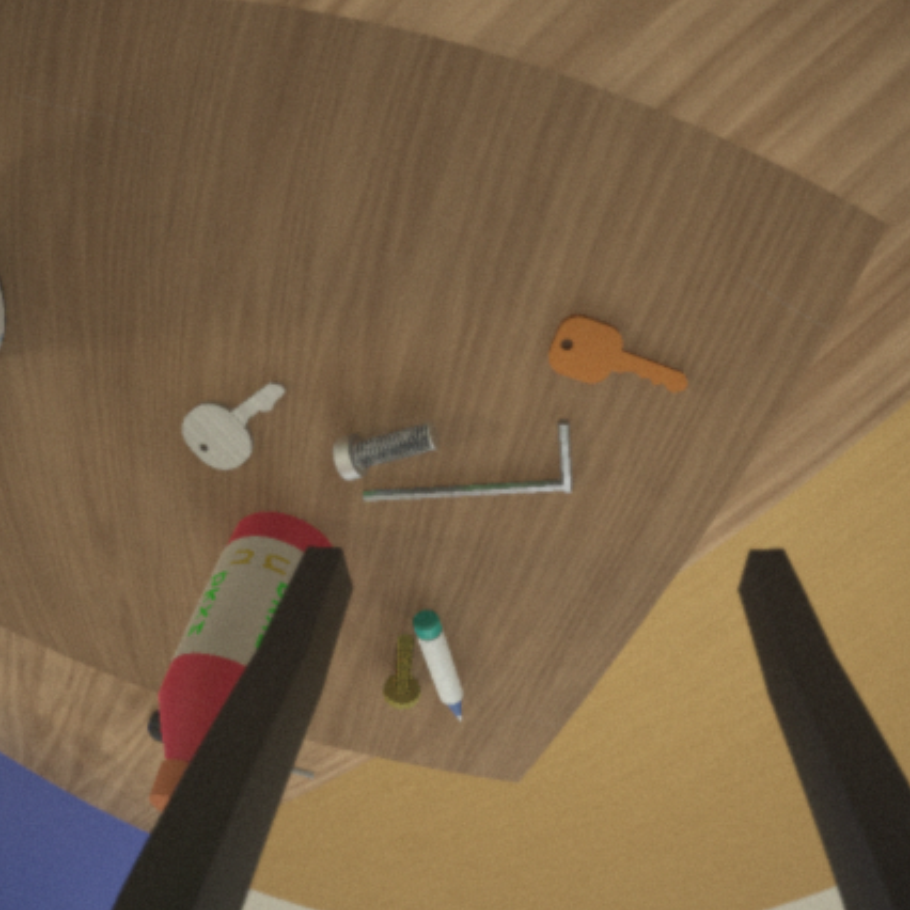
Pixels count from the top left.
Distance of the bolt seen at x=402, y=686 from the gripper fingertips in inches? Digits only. 7.3
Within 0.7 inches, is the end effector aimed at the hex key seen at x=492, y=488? No
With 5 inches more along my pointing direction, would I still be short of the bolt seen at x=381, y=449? No
